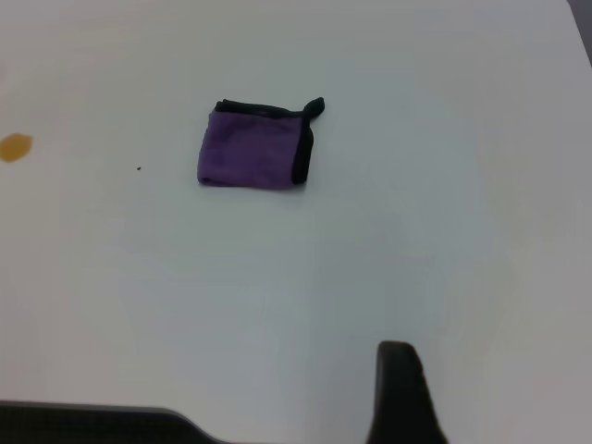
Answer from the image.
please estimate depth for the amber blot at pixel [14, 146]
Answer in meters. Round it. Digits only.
0.60
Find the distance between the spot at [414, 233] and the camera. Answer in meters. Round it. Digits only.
0.53
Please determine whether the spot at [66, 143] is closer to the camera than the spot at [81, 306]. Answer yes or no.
No.
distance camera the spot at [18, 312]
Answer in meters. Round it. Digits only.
0.50
